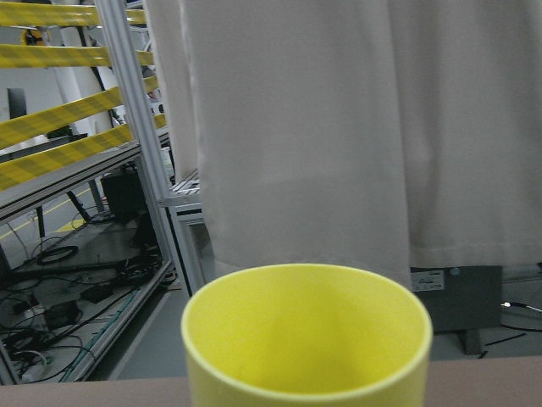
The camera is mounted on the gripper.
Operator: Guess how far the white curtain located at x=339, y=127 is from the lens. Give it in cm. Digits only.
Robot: 78.0
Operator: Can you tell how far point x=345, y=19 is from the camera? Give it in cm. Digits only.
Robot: 71.9
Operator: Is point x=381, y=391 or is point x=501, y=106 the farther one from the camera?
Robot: point x=501, y=106
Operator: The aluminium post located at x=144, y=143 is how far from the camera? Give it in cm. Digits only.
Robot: 84.3
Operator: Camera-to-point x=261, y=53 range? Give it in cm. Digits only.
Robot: 77.7
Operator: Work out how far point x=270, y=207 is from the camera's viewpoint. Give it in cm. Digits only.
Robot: 86.2
